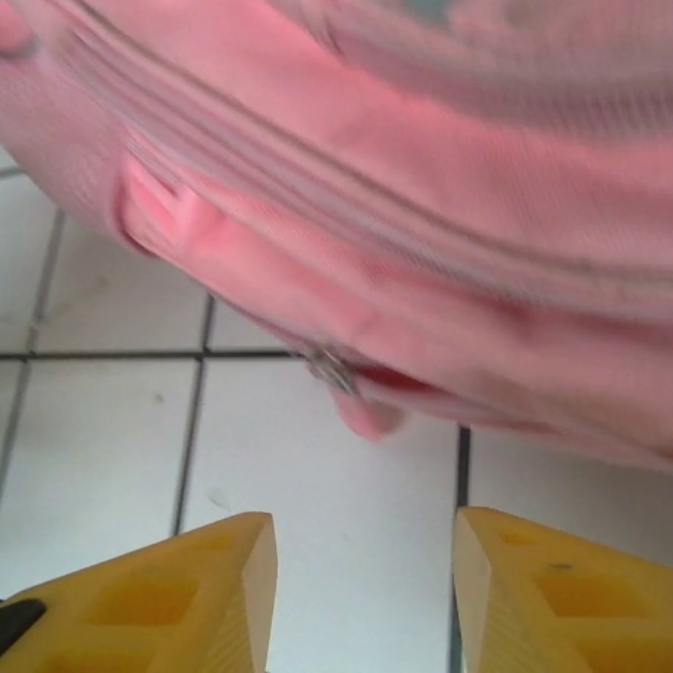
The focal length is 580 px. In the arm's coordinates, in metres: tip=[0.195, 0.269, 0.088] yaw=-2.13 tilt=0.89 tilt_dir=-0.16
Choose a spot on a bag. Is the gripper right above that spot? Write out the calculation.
Bag: at (470, 218)
Where the gripper would land: (486, 533)
Gap right in the image ~ 0.023 m, ignoring height (the point only appears left of the landing spot because of the viewpoint)
Gap up in the image ~ 0.051 m
Image right, in the arm's axes = (cos(yaw), sin(yaw)) = (cos(-2.13), sin(-2.13)) = (-0.531, -0.848)
Image up, in the arm's axes = (-sin(yaw), cos(yaw)) = (0.848, -0.531)
Move = gap right * image right + gap up * image up = 0.023 * (-0.531, -0.848) + 0.051 * (0.848, -0.531) = (0.031, -0.047) m
Target = tip + move = (0.195, 0.269) + (0.031, -0.047) = (0.226, 0.222) m
Distance to move = sqrt(0.031**2 + (-0.047)**2) = 0.056 m
Lined up (within 0.02 m)? 0.056 >= 0.02, so no
